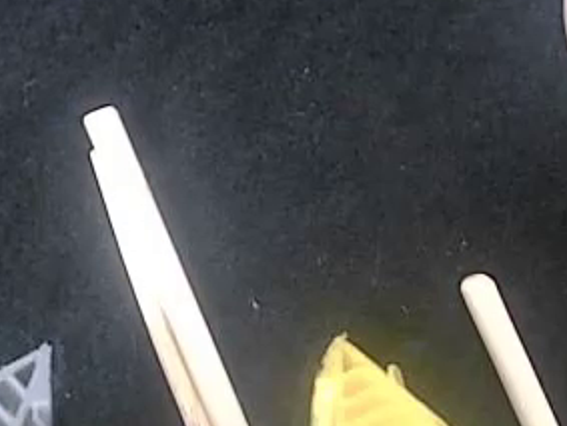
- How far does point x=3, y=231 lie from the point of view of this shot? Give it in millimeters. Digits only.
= 154
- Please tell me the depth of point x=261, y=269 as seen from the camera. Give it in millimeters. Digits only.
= 162
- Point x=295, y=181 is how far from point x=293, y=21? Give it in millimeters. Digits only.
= 28
